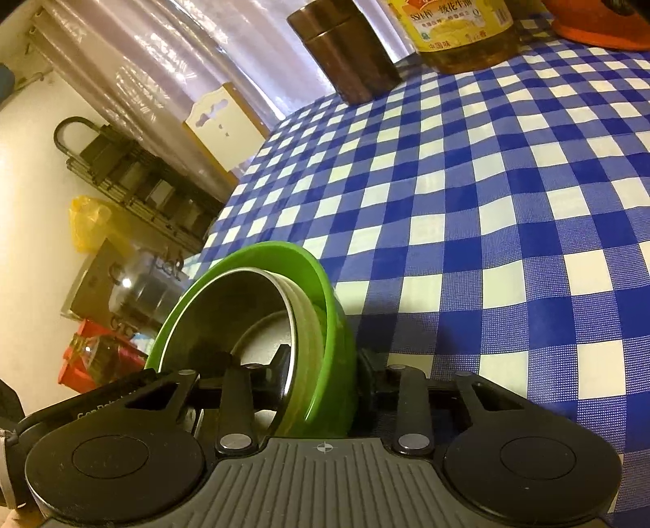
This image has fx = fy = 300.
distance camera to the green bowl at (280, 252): 6.0 in.
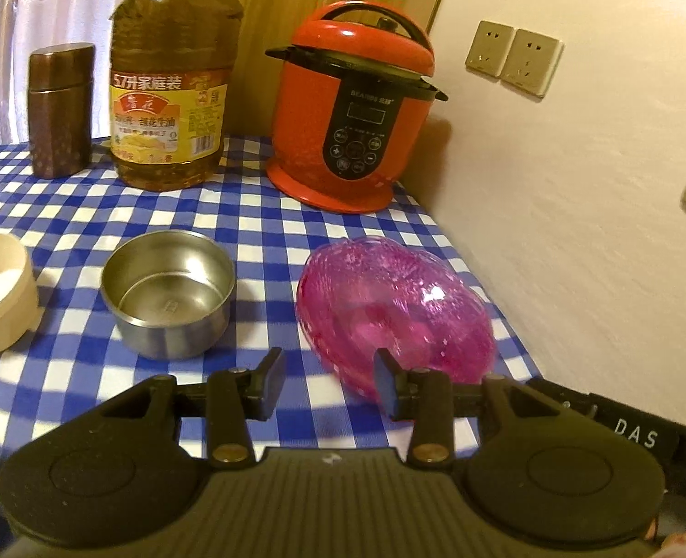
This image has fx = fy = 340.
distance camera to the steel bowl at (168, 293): 11.3 in.
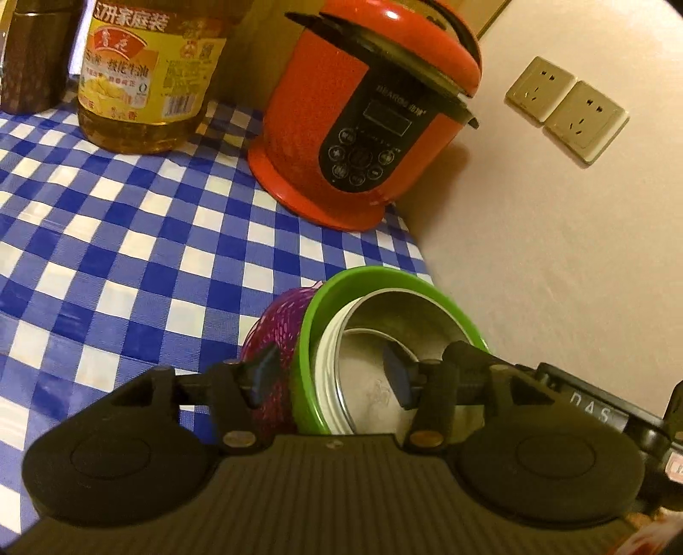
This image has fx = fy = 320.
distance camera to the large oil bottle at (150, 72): 8.4 in.
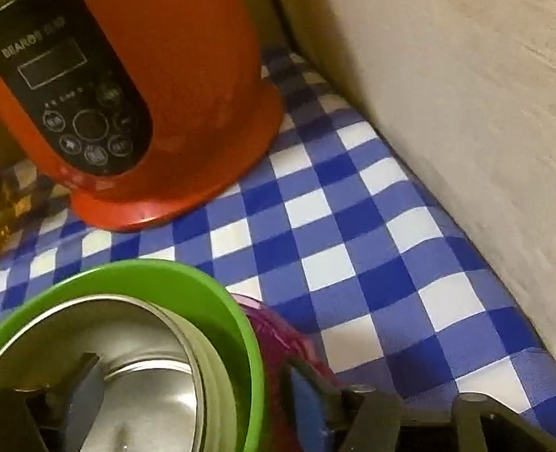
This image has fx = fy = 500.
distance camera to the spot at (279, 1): 19.8 in.
